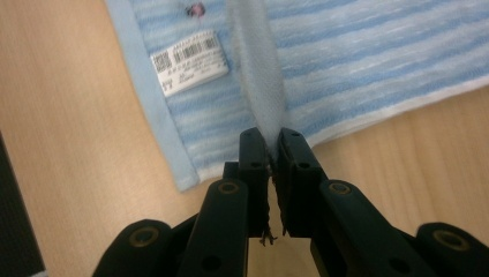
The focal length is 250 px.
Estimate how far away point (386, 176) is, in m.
0.171
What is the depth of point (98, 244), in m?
0.140
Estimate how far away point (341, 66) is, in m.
0.169
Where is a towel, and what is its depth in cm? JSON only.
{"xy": [337, 64], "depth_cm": 16.9}
